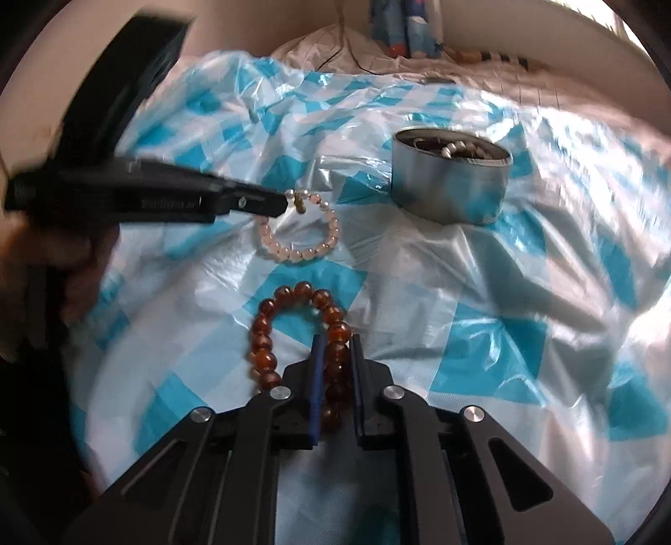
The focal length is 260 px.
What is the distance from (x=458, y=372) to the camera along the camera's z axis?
0.100 metres

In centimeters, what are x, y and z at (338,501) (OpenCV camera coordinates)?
(0.1, 8.1, 7.0)

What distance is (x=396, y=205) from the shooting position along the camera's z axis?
0.181m

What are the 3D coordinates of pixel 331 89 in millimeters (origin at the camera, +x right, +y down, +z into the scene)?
(-15, -464, 498)

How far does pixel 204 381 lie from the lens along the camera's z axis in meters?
0.107

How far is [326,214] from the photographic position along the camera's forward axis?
0.598ft

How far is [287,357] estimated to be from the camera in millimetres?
121

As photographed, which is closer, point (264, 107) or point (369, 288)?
point (369, 288)

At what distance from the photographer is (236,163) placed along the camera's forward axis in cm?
25.3

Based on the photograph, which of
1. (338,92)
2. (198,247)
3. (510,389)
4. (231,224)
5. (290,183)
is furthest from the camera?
(338,92)

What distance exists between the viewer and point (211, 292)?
5.77 inches

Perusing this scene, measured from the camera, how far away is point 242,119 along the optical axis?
15.04 inches

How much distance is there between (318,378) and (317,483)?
44 mm

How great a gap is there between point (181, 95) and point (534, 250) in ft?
1.636

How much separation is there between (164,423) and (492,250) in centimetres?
20.0

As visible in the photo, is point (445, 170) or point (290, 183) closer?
point (445, 170)

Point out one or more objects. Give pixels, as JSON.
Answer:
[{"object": "amber bracelet", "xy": [294, 327]}]

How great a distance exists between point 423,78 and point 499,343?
748mm
